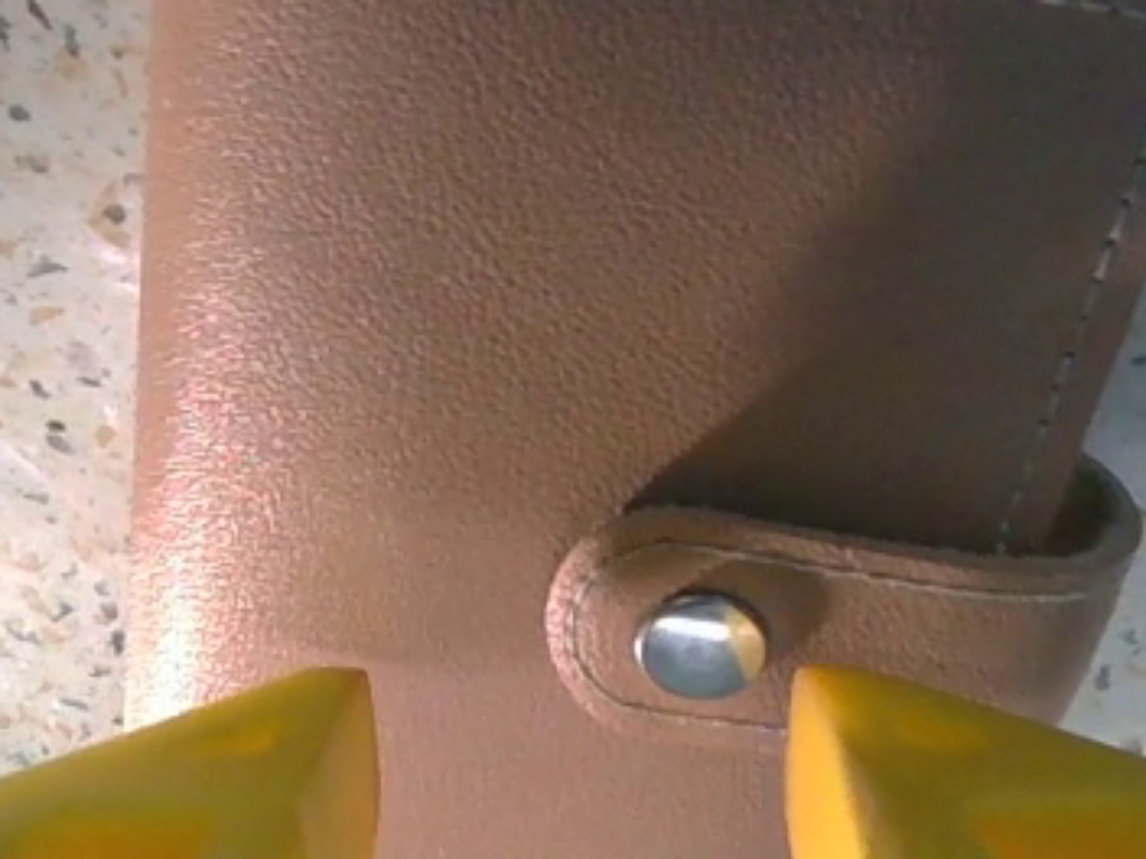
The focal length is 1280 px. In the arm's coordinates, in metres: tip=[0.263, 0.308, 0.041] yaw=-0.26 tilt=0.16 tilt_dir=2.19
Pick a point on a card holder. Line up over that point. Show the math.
Card holder: at (656, 281)
Going straight down, the gripper lands at: (588, 687)
Error right in the image ≈ 0.005 m
Error up in the image ≈ 0.032 m
Image right, in the arm's axes = (cos(yaw), sin(yaw)) = (cos(-0.26), sin(-0.26)) = (0.966, -0.257)
Image up, in the arm's axes = (-sin(yaw), cos(yaw)) = (0.257, 0.966)
Move = error right × image right + error up × image up = 0.005 × (0.966, -0.257) + 0.032 × (0.257, 0.966) = (0.013, 0.030) m
Target = tip + move = (0.263, 0.308) + (0.013, 0.030) = (0.276, 0.338) m
Length of the move = √(0.013² + 0.030²) = 0.033 m
Already lined up (within 0.02 m)? 0.033 ≥ 0.02, so no
